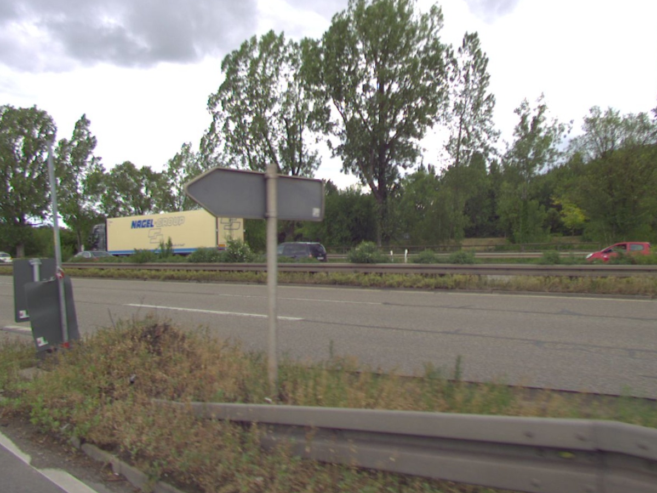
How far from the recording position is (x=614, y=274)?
1403cm

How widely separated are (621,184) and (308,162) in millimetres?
30397

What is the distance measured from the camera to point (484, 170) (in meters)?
43.1

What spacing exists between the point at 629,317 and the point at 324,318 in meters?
5.86

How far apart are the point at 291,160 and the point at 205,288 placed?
35.7 m

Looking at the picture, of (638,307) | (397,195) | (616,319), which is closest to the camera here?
(616,319)

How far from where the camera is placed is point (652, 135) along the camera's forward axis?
35245 millimetres

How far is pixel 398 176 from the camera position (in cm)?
4921

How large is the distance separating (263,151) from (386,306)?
38.9 metres

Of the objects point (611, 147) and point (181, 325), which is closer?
point (181, 325)

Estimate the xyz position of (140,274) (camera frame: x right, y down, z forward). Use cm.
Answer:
(-921, 132, 2715)

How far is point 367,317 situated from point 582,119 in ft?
112

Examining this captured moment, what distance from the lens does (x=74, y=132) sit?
258 ft

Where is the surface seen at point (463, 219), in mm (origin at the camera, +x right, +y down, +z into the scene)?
(10953, -2106, 43789)

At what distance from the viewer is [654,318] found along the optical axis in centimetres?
987

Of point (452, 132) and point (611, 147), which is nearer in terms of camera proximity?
point (611, 147)

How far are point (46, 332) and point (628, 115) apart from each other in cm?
3940

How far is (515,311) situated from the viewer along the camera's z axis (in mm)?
11528

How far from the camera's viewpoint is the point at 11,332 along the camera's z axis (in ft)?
34.1

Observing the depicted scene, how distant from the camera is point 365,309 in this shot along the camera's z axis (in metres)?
12.8

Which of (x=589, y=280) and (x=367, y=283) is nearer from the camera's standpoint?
(x=589, y=280)

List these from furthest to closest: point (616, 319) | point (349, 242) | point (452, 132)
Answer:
point (349, 242)
point (452, 132)
point (616, 319)

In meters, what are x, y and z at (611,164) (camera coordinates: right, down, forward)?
(19.56, -5.54, 37.09)
